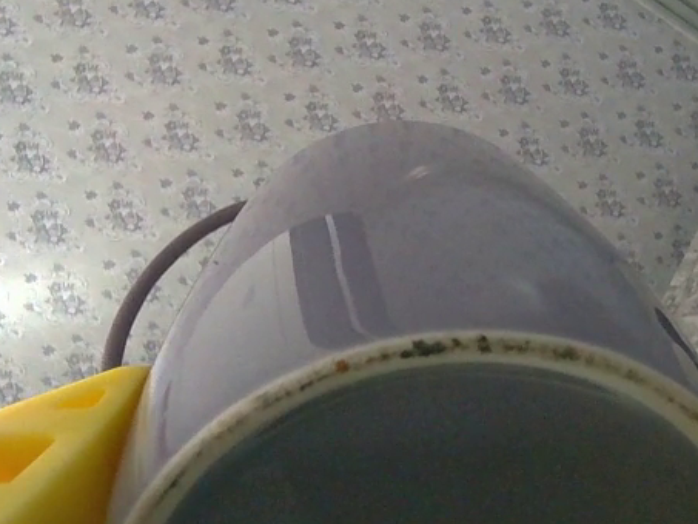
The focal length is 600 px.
**Question:** How much should the claw move across and up or down to aim at the lilac-grey mug at x=412, y=353, in centimeters? Answer in JSON. Use signs: + is right and down.
**Answer:** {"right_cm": -0.2, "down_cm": -3.2}

**Question:** Please tell me the depth of the lilac-grey mug at x=412, y=353 as seen from the camera. Measure in centimeters. Answer in JSON.
**Answer:** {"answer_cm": 5.7}

